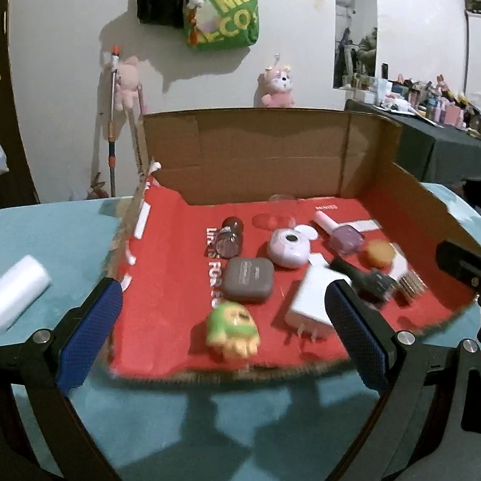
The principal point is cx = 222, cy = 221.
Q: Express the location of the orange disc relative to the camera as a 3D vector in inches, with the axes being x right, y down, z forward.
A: (7.0, 2.1, 10.1)
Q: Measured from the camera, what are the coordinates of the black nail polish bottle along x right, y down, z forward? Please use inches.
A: (5.7, 2.7, 8.7)
